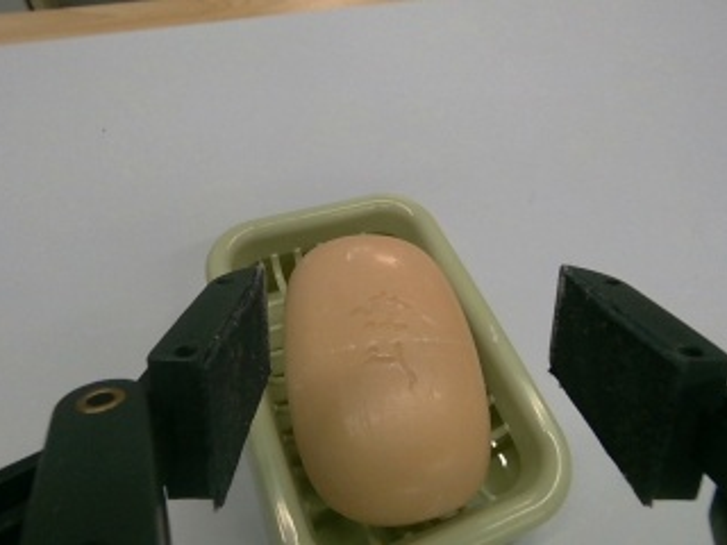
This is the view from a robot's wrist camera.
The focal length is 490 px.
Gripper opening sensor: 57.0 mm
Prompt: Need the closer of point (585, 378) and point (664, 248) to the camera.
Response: Point (585, 378)

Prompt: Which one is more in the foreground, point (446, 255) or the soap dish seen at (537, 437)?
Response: The soap dish seen at (537, 437)

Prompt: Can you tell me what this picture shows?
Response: A peach-coloured bar of soap sits in a pale green slatted dish on a white surface, between two dark gripper jaws.

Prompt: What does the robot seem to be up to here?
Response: Reaching to grasp the soap

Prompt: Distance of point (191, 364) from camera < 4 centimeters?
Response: No

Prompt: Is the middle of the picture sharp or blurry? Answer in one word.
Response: Sharp

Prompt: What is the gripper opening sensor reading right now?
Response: The gripper opening sensor reads 57.0 mm.

